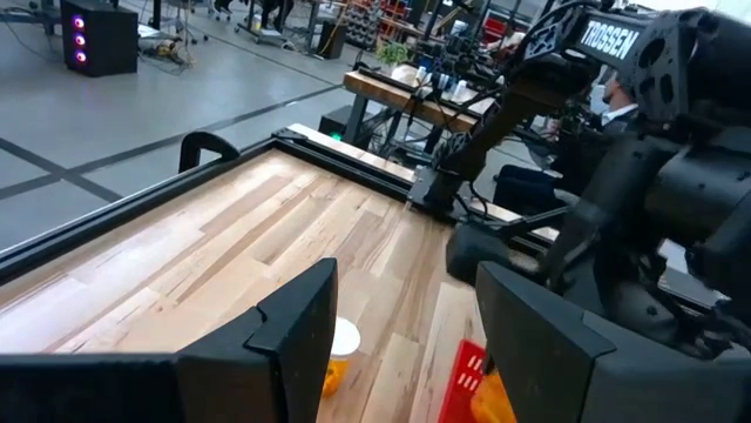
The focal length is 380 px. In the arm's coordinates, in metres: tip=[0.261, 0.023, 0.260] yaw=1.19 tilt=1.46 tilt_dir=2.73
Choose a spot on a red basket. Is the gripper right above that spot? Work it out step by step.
Red basket: at (466, 378)
Where the gripper would land: below the image
Offset right in the image: about 0.135 m
Offset up in the image: about 0.155 m
Image right, in the arm's axes = (cos(yaw), sin(yaw)) = (cos(1.19), sin(1.19)) = (0.372, 0.928)
Image up, in the arm's axes = (-sin(yaw), cos(yaw)) = (-0.928, 0.372)
Move = offset right * image right + offset up * image up = 0.135 * (0.372, 0.928) + 0.155 * (-0.928, 0.372) = (-0.094, 0.183) m
Target = tip + move = (0.261, 0.023) + (-0.094, 0.183) = (0.167, 0.206) m
Distance to move = sqrt((-0.094)^2 + 0.183^2) = 0.206 m
Lined up (within 0.02 m)? 0.206 >= 0.02, so no
